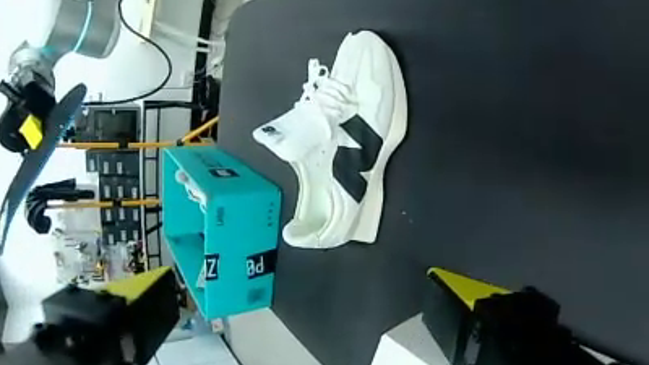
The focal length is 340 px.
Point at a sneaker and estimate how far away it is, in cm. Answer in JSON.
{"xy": [341, 133], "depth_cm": 40.1}
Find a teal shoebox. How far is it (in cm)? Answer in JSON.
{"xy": [221, 239], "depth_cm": 61.4}
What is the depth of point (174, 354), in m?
2.846
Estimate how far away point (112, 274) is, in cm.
313.7
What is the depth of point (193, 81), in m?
3.332
